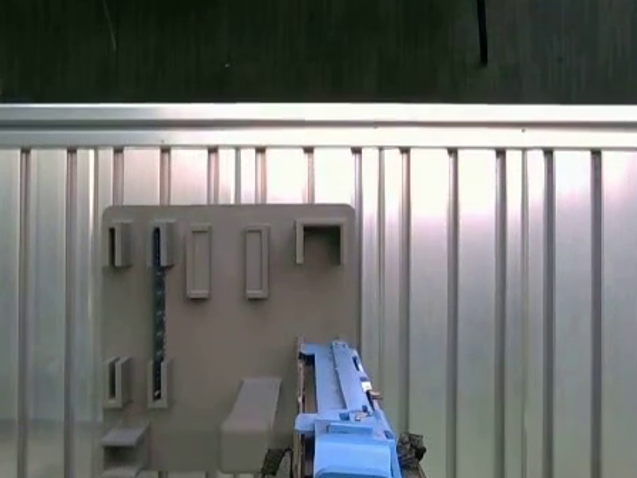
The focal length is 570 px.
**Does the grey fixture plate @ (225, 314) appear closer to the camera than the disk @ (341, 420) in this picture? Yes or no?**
no

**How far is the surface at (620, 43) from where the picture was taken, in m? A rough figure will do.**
1.27 meters

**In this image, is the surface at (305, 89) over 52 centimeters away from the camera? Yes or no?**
yes

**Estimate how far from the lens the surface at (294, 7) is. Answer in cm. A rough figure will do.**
126 centimeters

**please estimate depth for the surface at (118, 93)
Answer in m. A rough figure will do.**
1.26 meters

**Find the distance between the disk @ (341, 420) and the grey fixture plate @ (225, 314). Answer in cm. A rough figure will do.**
31 centimeters

